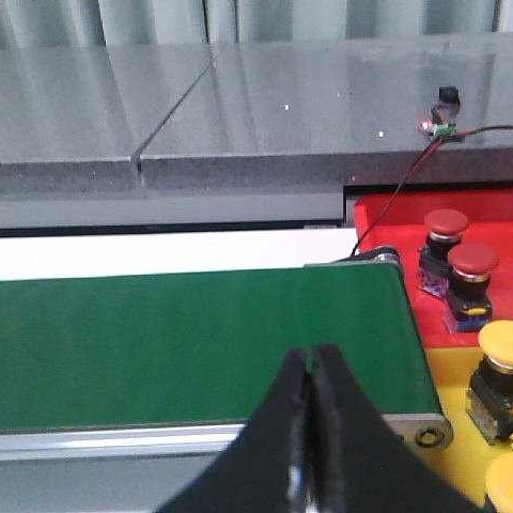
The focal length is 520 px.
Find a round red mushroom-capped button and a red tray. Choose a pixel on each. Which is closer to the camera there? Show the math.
Round red mushroom-capped button: pixel (477, 259), depth: about 40.5 cm
Red tray: pixel (502, 214), depth: about 60.1 cm
Depths: 40.5 < 60.1
Closer: round red mushroom-capped button
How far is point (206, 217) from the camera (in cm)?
62.0
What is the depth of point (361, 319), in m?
0.363
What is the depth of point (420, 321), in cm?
46.5
